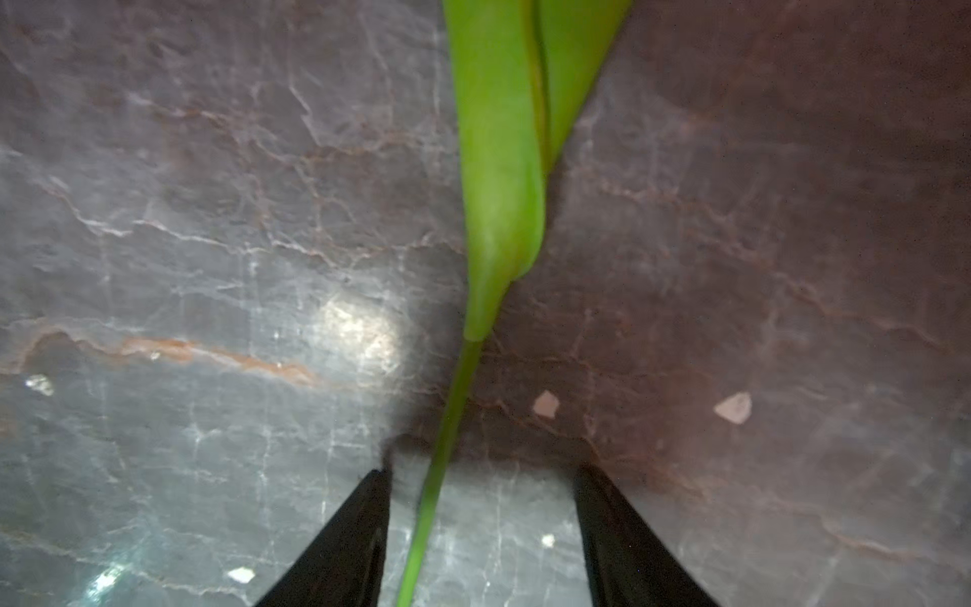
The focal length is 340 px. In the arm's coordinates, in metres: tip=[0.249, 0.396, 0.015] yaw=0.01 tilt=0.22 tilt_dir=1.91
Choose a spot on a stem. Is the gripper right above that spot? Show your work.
Stem: pixel (446, 446)
Going straight down, the gripper lands at: (481, 483)
Gap right in the picture ≈ -0.010 m
Gap up in the picture ≈ 0.012 m
Picture right, in the arm's axes = (cos(yaw), sin(yaw)) = (cos(0.01), sin(0.01)) = (1.000, 0.010)
Picture up, in the arm's axes = (-sin(yaw), cos(yaw)) = (-0.010, 1.000)
Move = gap right × picture right + gap up × picture up = -0.010 × (1.000, 0.010) + 0.012 × (-0.010, 1.000) = (-0.010, 0.012) m
Goal = tip + move = (0.249, 0.396) + (-0.010, 0.012) = (0.239, 0.408) m
Length of the move = √((-0.010)² + 0.012²) = 0.016 m
Lined up (within 0.02 m)? 0.016 < 0.02, so yes
